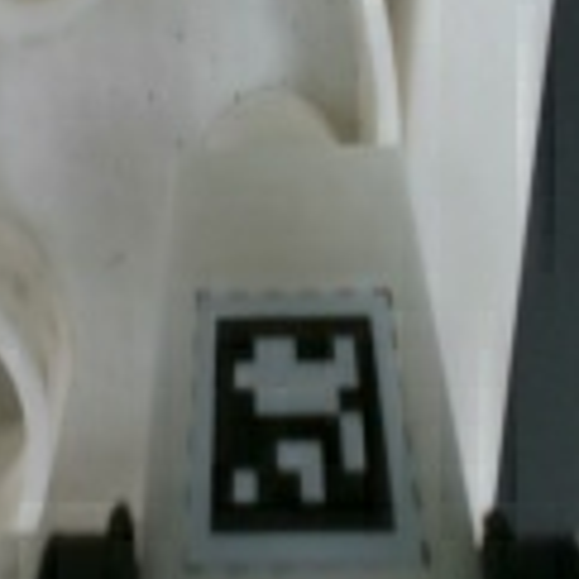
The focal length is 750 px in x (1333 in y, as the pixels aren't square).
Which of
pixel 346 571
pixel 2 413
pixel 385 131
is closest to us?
pixel 346 571

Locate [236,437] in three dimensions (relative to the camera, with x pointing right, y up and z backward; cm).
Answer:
(-0.5, -0.8, -7.7)

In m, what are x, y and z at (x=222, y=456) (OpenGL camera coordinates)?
(-0.007, -0.009, -0.077)

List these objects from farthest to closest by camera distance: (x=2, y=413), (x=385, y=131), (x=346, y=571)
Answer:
1. (x=2, y=413)
2. (x=385, y=131)
3. (x=346, y=571)

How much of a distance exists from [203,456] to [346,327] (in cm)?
1.8

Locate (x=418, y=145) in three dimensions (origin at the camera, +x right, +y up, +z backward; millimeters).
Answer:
(21, 13, -121)

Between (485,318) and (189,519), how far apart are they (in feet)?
0.23

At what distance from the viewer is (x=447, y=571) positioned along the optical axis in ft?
0.24

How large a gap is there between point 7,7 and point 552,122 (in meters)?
0.10

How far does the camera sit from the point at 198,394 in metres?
0.08

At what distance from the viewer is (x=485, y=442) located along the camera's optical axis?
0.440 ft

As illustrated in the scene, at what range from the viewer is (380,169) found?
0.11m

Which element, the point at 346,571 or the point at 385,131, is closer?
the point at 346,571

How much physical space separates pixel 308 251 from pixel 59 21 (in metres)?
0.05

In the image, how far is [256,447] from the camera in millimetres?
77

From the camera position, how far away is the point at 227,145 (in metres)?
0.14

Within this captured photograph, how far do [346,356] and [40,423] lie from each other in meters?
0.07

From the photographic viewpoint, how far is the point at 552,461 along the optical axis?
170 millimetres

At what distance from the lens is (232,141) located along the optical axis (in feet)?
0.45

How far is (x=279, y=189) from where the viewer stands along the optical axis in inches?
3.72

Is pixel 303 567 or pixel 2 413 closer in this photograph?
pixel 303 567

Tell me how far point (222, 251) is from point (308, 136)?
4.9 cm

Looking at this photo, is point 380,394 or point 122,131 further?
point 122,131
